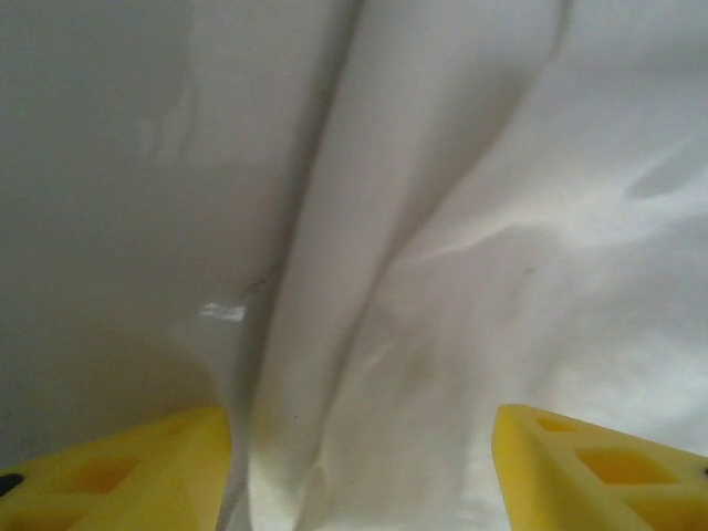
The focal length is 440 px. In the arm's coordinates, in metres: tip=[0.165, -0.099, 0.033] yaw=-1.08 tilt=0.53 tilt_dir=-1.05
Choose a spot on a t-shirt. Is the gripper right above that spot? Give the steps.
T-shirt: at (443, 288)
Where the gripper would land: (329, 386)
Offset right in the picture ≈ 0.032 m
Offset up in the picture ≈ 0.019 m
Picture right, in the arm's axes = (cos(yaw), sin(yaw)) = (cos(-1.08), sin(-1.08)) = (0.471, -0.882)
Picture up, in the arm's axes = (-sin(yaw), cos(yaw)) = (0.882, 0.471)
Move = offset right × picture right + offset up × picture up = 0.032 × (0.471, -0.882) + 0.019 × (0.882, 0.471) = (0.032, -0.019) m
Target = tip + move = (0.165, -0.099) + (0.032, -0.019) = (0.197, -0.118) m
Length of the move = √(0.032² + (-0.019)²) = 0.037 m
Lined up (within 0.02 m)? 0.037 ≥ 0.02, so no
